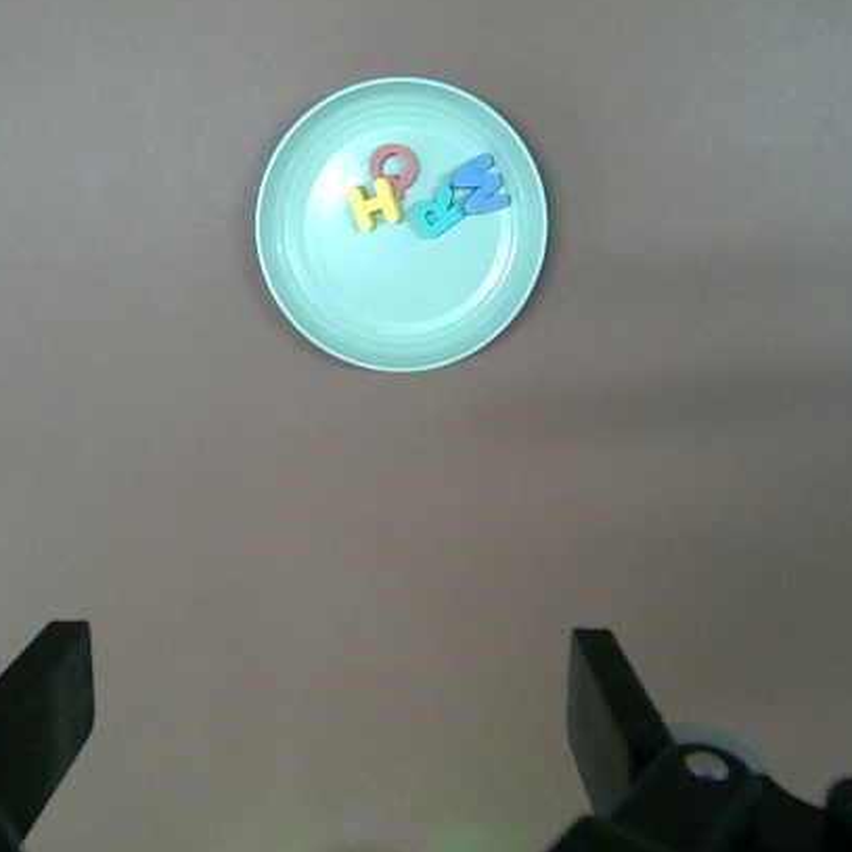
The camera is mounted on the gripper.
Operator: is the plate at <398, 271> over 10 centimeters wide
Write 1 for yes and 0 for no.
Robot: 1
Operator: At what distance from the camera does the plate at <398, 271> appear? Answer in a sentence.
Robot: The plate at <398, 271> has a depth from the camera of 22.9 inches.
